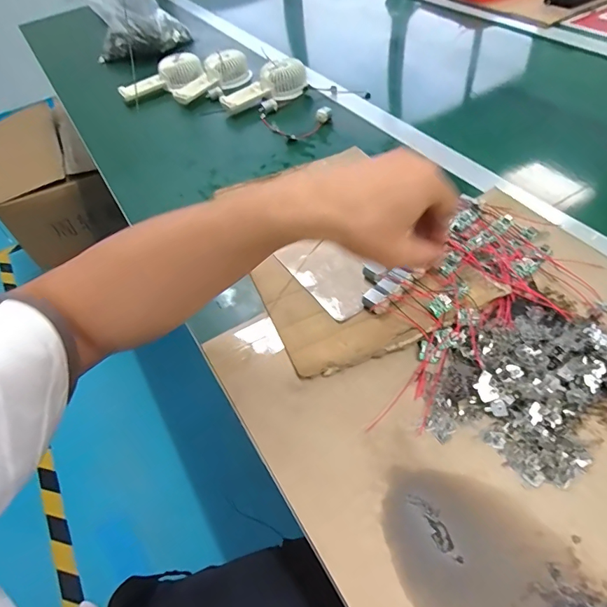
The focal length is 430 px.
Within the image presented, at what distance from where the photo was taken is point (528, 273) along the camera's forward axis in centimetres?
44.1

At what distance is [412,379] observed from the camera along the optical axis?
38.2cm

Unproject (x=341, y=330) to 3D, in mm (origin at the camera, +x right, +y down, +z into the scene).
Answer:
(38, 27, 424)

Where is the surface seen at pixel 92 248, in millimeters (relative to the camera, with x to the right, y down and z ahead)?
(-173, -44, 354)

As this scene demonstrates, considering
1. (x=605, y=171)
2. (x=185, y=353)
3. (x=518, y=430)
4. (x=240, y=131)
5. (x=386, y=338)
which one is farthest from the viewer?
(x=605, y=171)

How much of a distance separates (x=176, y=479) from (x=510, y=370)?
97.2 centimetres

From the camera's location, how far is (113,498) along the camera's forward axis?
3.519ft

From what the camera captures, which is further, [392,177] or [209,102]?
[209,102]

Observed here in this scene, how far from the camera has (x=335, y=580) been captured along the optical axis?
0.292 meters

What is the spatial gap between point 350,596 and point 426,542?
0.064 m

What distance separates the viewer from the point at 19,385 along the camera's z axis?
0.913ft

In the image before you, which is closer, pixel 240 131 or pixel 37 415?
pixel 37 415

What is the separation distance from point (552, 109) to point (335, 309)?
4.426 feet

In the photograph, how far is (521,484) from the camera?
0.317 m

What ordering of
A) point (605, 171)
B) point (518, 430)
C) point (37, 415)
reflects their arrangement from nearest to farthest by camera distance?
point (37, 415) → point (518, 430) → point (605, 171)

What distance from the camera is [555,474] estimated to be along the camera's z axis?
0.314 m

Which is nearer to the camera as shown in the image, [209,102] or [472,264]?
[472,264]

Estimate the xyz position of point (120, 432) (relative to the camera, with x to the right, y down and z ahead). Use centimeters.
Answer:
(-46.6, 32.8, 107.9)

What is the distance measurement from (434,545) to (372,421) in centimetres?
10.2

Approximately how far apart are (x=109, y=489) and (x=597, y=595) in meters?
1.093

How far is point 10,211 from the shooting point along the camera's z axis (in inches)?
49.86

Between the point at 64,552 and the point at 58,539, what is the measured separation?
0.116ft

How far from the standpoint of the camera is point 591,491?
0.307 meters
